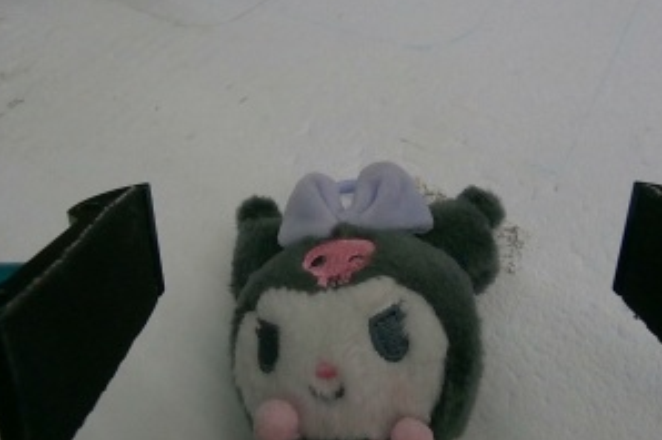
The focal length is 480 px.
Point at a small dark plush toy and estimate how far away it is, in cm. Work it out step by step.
Pixel: (360, 276)
Endpoints: (236, 305), (474, 305)
Span in pixels = 474 - 236 = 238 px
Physical span ≈ 5.8 cm
Distance = focal length · physical span / span in pixels = 480 · 5.8 / 238 = 11.7 cm
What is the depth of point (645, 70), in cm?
23.2
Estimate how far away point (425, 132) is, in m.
0.22
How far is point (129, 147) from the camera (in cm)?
22.8
